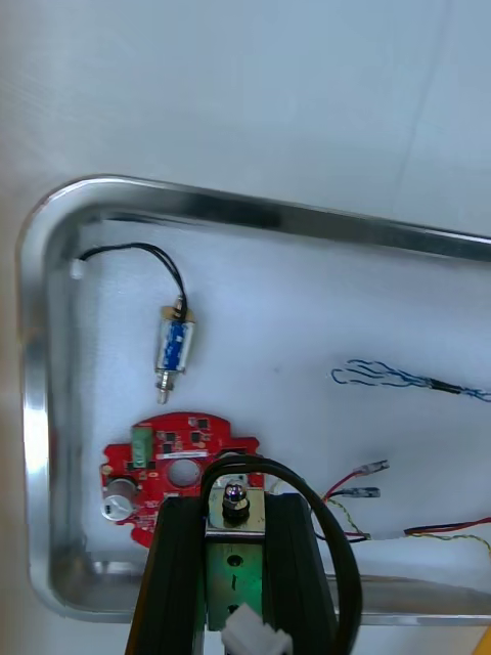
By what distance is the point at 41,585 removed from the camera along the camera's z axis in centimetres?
22.3

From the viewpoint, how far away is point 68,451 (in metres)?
0.215

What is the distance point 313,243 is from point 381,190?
0.040 metres

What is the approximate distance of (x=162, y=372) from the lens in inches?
7.71

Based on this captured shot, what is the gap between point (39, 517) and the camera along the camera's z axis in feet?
0.681

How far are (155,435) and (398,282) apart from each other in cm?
15.1

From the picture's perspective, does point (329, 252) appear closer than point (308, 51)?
No

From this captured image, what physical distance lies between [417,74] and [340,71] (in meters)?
0.035

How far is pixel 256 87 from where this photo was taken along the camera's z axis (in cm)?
16.8

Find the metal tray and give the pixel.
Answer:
(256, 210)

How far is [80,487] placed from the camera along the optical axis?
22.9cm

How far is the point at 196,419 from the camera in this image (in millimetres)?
219

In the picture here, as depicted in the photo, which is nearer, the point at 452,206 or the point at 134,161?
the point at 134,161

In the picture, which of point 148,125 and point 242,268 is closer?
point 148,125

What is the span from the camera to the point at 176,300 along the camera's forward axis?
19.5 cm

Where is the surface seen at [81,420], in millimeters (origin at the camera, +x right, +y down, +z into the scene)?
(-83, 55, 214)

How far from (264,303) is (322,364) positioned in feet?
0.161

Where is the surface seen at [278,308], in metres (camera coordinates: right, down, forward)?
(0.022, -0.004, 0.203)
